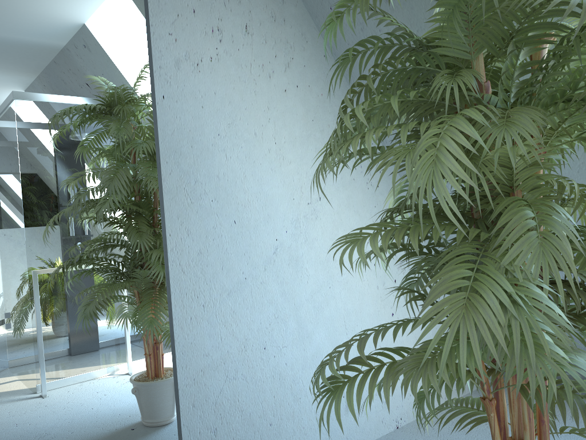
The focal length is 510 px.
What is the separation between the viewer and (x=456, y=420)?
2.55 meters

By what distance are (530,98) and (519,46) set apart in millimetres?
113

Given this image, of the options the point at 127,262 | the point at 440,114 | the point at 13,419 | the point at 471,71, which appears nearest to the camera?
the point at 471,71

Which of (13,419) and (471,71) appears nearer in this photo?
(471,71)

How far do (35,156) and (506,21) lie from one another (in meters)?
1.34

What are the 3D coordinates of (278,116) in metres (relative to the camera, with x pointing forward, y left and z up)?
(2.13, 0.06, 0.43)

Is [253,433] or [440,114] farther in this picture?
[253,433]

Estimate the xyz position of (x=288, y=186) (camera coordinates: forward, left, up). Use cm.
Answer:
(215, 2, 14)

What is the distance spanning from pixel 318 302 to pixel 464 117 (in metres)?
1.39

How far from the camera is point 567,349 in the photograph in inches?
36.6

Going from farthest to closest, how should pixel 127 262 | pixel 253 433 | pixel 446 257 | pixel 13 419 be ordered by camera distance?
pixel 253 433, pixel 127 262, pixel 13 419, pixel 446 257

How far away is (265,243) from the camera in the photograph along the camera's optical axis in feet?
6.75

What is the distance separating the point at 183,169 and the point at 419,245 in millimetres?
909

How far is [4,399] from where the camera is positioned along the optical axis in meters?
1.47

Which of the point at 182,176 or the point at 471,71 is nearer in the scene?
the point at 471,71

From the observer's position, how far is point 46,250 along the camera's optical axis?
156 cm

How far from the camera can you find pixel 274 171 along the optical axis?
2106 mm

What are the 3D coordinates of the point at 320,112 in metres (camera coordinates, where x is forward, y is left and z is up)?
(2.28, -0.12, 0.49)

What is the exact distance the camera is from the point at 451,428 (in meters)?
2.46

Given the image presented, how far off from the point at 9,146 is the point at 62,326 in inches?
22.2

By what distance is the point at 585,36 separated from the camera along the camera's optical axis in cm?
96

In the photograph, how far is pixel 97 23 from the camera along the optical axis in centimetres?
169

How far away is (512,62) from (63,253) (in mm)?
1363
